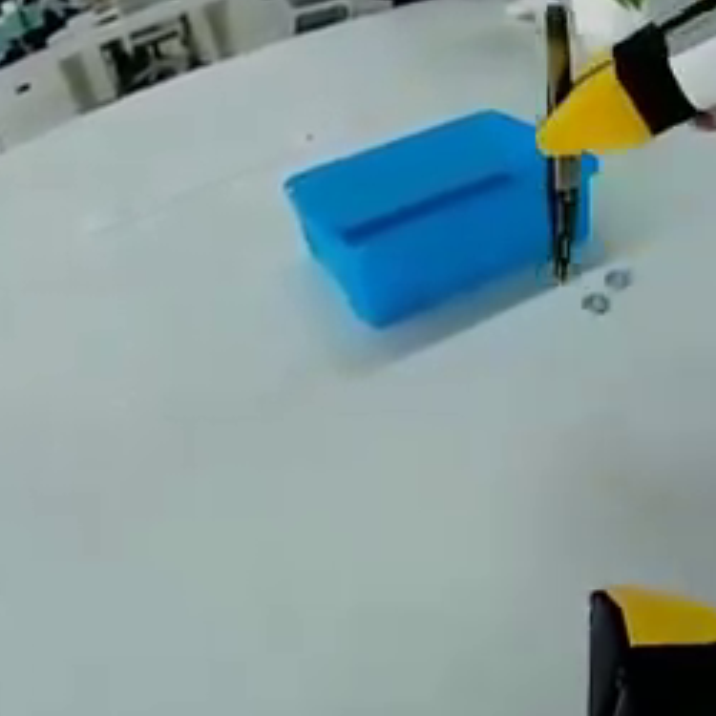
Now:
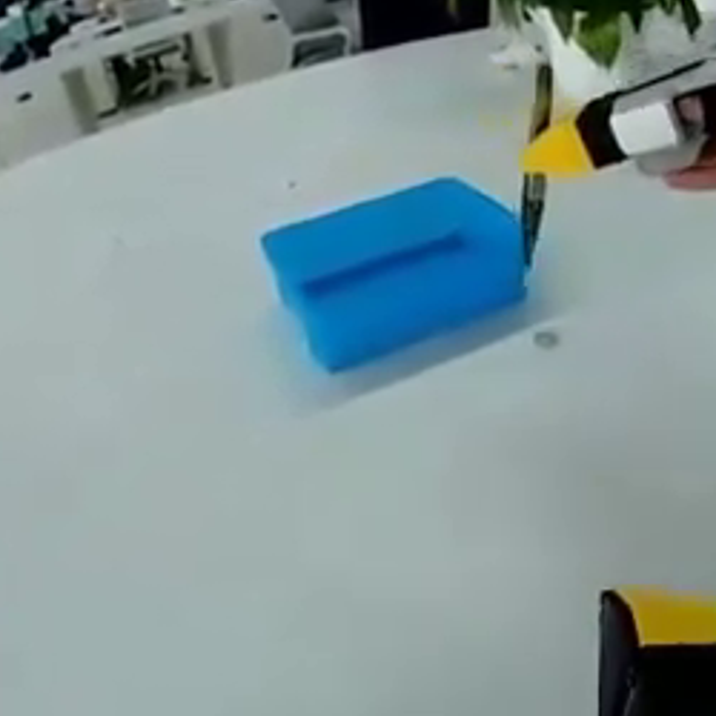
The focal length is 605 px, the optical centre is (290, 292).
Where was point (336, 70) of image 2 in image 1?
[346, 29]
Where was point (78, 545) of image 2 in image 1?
[93, 545]
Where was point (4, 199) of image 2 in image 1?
[4, 180]
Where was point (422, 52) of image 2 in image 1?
[433, 9]
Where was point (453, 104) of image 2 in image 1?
[474, 53]
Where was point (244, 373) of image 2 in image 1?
[278, 334]
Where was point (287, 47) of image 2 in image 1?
[289, 20]
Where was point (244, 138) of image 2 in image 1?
[255, 100]
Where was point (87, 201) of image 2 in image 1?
[91, 174]
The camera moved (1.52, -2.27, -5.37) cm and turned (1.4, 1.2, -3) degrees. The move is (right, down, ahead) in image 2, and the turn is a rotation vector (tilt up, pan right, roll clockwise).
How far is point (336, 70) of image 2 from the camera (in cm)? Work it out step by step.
Match in image 1: (346, 29)
Lens distortion: too large to triangulate
Depth by eye ≈ 108.4 cm
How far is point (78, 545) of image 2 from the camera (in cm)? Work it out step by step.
Match in image 1: (93, 545)
Lens distortion: too large to triangulate
Depth by eye ≈ 31.2 cm
